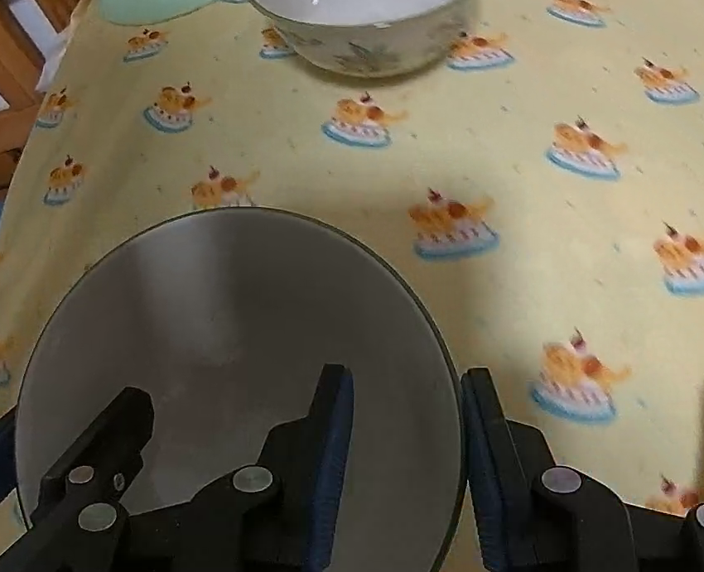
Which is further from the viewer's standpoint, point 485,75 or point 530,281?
point 485,75

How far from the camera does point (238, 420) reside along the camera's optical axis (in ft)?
0.554

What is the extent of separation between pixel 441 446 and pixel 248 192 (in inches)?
7.05

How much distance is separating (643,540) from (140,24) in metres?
0.409

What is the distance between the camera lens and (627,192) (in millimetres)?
217

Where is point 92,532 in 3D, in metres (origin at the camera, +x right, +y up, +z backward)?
(-0.042, -0.040, -0.068)

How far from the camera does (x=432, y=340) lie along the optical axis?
0.371 feet

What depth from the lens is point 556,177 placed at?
0.743 feet

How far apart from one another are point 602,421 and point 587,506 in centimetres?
13.1

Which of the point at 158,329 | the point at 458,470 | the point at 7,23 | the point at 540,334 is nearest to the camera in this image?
the point at 458,470

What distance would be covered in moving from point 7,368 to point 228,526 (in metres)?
0.237

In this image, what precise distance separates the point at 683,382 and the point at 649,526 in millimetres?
144

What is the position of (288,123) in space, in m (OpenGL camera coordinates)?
(-0.035, 0.086, -0.263)

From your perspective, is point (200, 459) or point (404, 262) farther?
point (404, 262)

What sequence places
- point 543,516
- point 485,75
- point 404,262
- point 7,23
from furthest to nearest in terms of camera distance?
point 7,23, point 485,75, point 404,262, point 543,516

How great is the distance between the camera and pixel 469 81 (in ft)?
0.841

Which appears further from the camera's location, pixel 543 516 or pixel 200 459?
pixel 200 459

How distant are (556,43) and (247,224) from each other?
228 millimetres

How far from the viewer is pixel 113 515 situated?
72mm

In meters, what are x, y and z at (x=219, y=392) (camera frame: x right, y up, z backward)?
(-0.046, -0.037, -0.169)

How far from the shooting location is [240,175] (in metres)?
0.254

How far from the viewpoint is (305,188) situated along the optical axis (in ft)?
0.804

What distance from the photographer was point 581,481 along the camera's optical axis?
7.6cm
